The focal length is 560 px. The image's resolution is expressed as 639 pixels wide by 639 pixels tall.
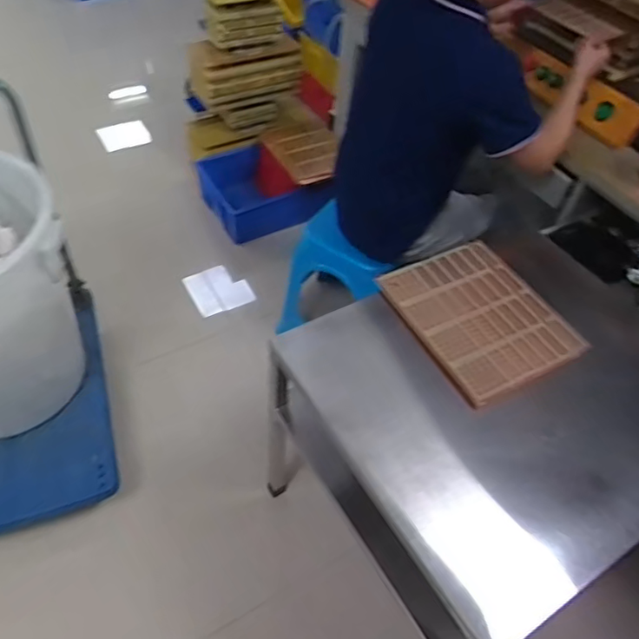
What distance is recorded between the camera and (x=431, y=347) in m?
1.046

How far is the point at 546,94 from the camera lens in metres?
1.522

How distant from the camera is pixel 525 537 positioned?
859 mm

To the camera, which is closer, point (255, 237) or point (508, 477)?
point (508, 477)

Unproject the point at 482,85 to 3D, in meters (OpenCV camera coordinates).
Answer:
(0.328, -0.472, 1.130)

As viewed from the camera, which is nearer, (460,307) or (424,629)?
(424,629)

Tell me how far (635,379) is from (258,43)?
1742mm

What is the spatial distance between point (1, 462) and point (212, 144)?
1.487 metres

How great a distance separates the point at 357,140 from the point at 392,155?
107 mm

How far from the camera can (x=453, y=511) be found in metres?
0.868

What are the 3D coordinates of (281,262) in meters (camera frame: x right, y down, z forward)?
(-0.143, -0.215, 2.115)

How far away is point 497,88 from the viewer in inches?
43.67

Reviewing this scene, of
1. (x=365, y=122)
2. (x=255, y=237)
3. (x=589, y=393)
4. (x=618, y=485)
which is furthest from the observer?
(x=255, y=237)

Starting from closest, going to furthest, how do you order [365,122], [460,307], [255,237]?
[460,307] < [365,122] < [255,237]

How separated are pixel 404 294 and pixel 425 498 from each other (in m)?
0.418

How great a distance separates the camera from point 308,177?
199.7 cm

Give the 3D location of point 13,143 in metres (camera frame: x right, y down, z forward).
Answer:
(-0.742, -0.427, 1.358)

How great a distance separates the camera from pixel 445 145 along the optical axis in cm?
131.3

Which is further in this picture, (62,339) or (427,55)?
(62,339)

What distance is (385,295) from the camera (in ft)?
3.674

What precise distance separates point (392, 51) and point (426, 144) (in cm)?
22.2

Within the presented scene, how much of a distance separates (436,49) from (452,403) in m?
0.731

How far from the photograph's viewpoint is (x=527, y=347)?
3.456 ft
